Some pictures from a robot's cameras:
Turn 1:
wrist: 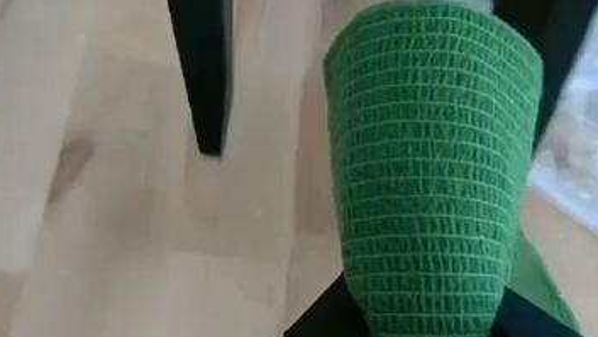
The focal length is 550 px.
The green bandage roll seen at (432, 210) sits 8 centimetres from the camera.
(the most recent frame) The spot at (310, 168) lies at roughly 23 centimetres from the camera.
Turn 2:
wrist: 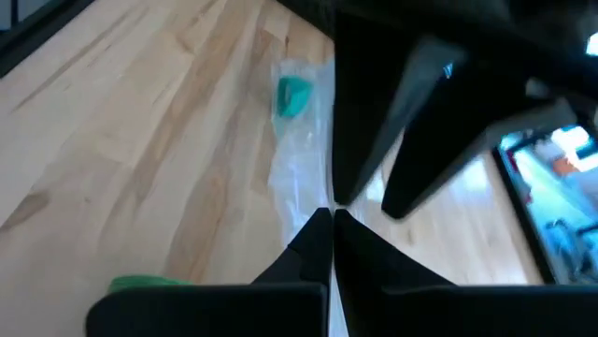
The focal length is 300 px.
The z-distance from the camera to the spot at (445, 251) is 39 centimetres.
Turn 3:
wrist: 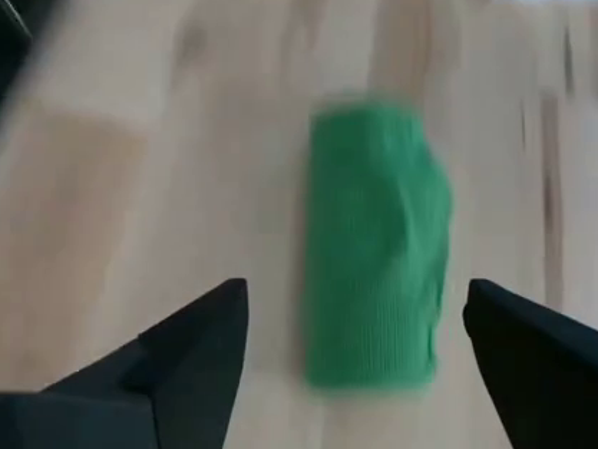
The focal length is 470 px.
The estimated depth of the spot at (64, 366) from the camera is 16 centimetres.
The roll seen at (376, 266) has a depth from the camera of 14 centimetres.
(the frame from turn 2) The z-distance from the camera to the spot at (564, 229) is 298 centimetres.
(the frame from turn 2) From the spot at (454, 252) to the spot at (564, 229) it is 355 centimetres.
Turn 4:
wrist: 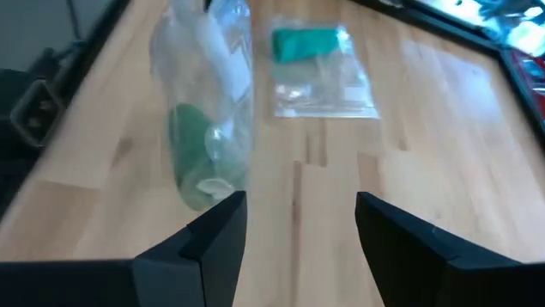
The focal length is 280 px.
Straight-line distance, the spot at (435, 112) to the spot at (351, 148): 21 centimetres.
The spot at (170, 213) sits 25 centimetres from the camera.
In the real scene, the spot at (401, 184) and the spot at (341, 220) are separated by 11 centimetres, point to point.
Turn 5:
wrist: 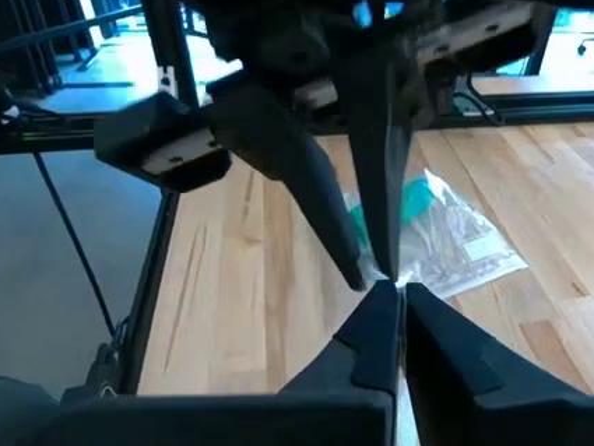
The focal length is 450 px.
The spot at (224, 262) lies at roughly 47 centimetres from the camera.
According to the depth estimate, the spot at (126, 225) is 172 centimetres from the camera.
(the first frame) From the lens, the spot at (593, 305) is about 22 centimetres away.
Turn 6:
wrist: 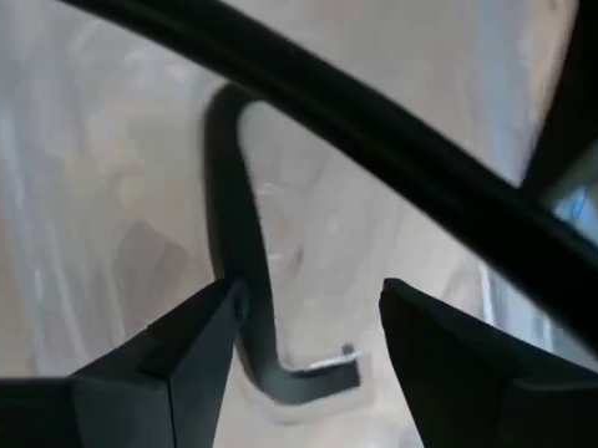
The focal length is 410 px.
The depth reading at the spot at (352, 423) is 31 centimetres.
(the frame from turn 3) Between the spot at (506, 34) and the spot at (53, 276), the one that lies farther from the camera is the spot at (506, 34).
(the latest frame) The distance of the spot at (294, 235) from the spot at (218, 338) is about 19 centimetres.
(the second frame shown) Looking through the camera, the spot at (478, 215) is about 49 centimetres away.
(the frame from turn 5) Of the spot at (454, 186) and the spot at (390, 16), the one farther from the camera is the spot at (454, 186).
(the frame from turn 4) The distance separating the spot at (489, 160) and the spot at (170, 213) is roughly 48 centimetres.
